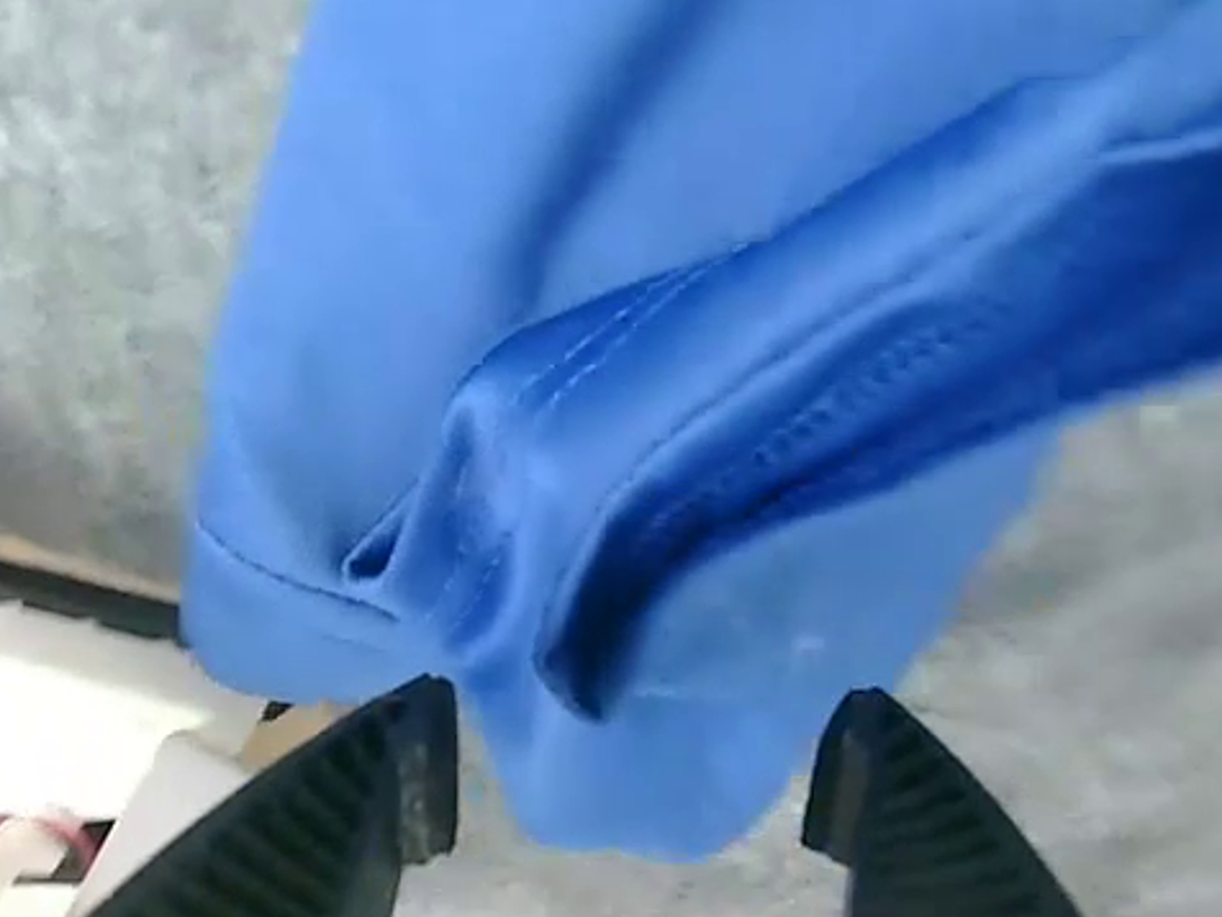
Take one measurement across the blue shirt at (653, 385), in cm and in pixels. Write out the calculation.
Physical size ≈ 12.4 cm
Edge pixels: (211, 385), (1141, 385)
Size in the image = 1141 − 211 = 930 px
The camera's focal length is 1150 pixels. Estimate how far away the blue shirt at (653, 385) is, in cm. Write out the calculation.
Distance from the camera = focal length × physical size ÷ size in the image = 1150 × 12.4 ÷ 930 = 15.3 cm
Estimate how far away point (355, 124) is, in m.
0.141
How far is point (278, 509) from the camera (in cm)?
16.4
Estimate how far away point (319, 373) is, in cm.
15.7
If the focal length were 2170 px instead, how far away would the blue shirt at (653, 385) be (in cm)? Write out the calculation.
Distance from the camera = focal length × physical size ÷ size in the image = 2170 × 12.4 ÷ 930 = 28.9 cm
